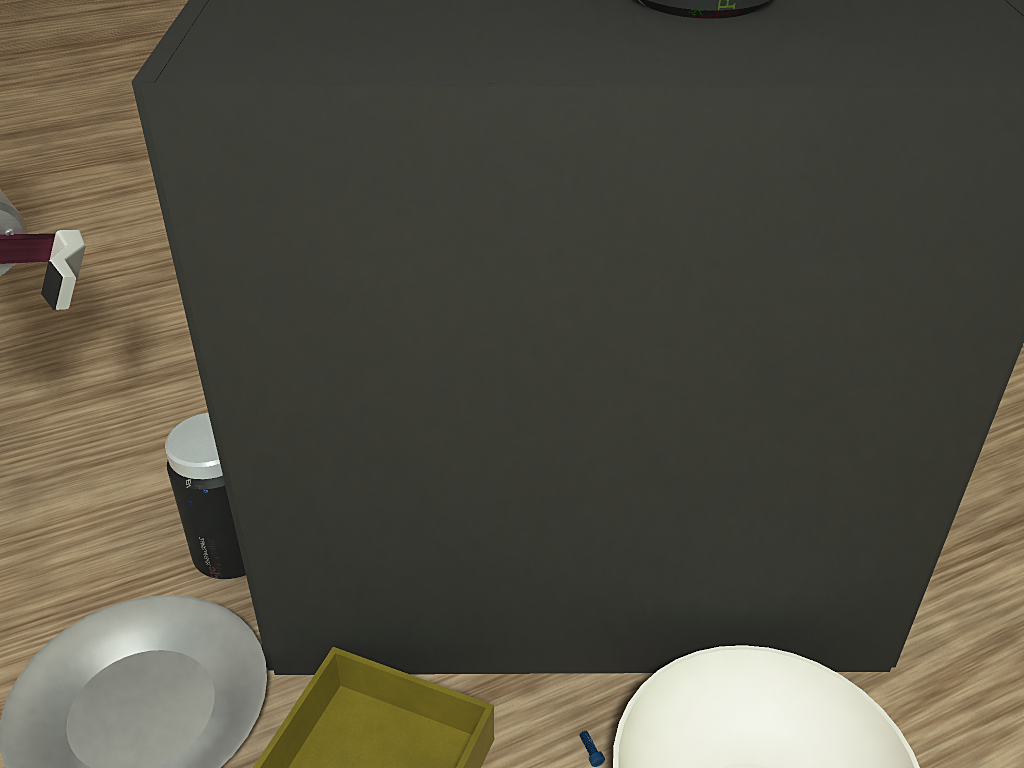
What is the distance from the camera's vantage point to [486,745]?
2.081 feet

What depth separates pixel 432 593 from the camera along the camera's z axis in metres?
0.636

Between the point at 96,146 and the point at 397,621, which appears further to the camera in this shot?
the point at 96,146

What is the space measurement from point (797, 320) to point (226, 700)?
1.407 ft

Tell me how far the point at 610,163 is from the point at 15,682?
1.659ft

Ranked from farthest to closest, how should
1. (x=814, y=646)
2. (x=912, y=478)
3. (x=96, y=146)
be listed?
(x=96, y=146)
(x=814, y=646)
(x=912, y=478)

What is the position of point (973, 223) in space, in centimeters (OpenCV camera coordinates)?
(21.4, -7.4, 47.7)

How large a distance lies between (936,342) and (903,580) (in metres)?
0.184

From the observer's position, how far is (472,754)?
60.7 centimetres

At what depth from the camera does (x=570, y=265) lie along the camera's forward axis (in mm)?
489

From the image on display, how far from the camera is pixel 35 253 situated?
63.2 centimetres

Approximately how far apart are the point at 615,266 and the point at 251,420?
210mm

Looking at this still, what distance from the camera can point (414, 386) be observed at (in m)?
0.534

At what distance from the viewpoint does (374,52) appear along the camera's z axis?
1.517 feet

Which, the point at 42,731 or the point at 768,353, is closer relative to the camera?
the point at 768,353

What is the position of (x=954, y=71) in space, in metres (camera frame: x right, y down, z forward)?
(0.194, -0.137, 0.450)

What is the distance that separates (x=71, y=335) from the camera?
0.984 meters
